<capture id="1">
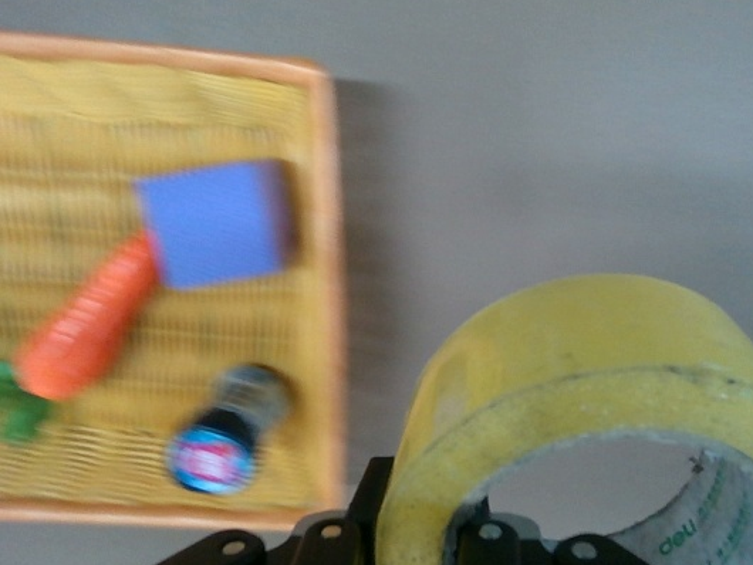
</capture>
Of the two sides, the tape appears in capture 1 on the right.
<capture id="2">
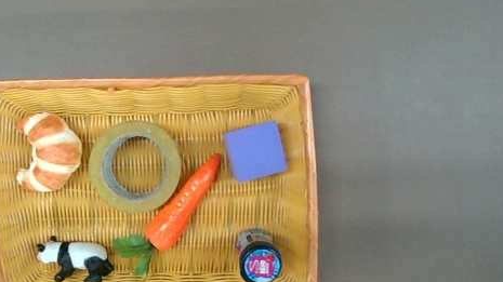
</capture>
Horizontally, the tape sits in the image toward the left.
